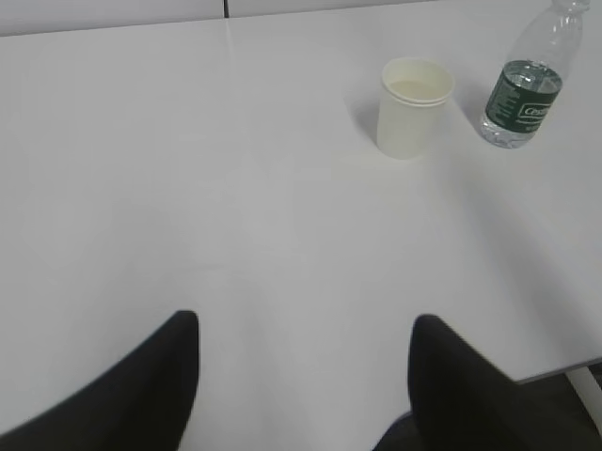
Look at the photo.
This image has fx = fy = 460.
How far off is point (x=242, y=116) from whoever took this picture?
Point (x=242, y=116) is at a depth of 52.8 centimetres.
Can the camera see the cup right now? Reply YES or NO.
YES
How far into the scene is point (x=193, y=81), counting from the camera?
The depth at point (x=193, y=81) is 56.7 centimetres.
